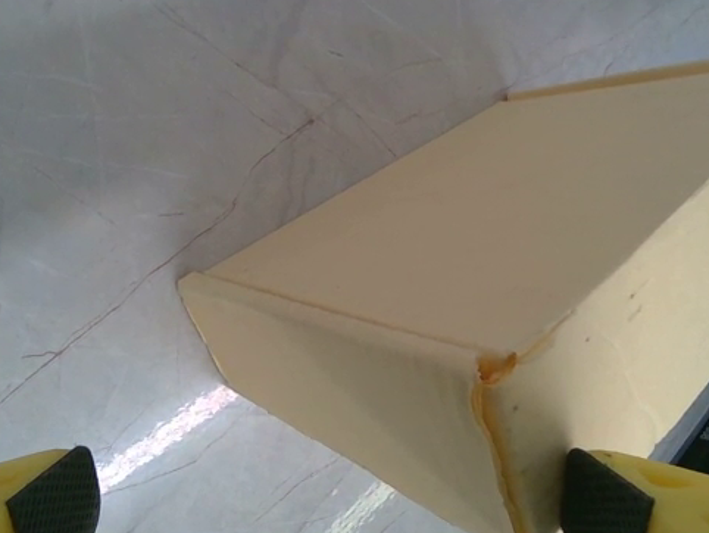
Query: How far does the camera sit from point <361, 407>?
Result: It's 11.0 cm away.
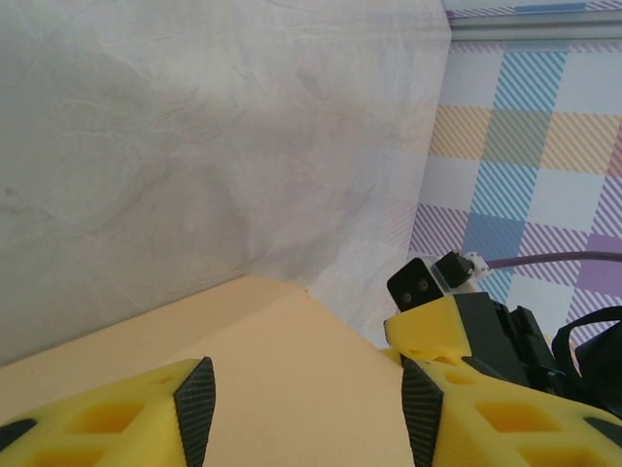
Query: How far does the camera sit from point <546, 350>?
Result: It's 21.6 cm away.
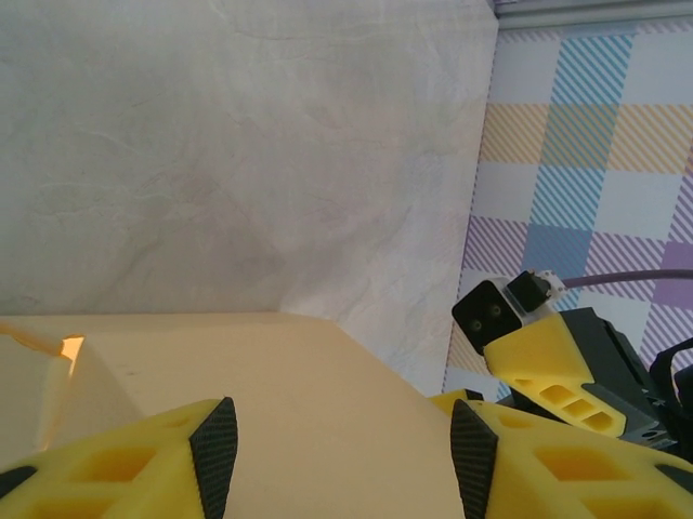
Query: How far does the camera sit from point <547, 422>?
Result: It's 7.6 cm away.
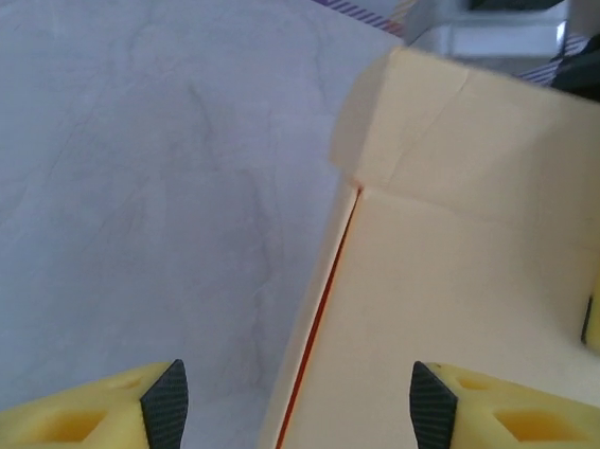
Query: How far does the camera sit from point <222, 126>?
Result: It's 32.2 cm away.
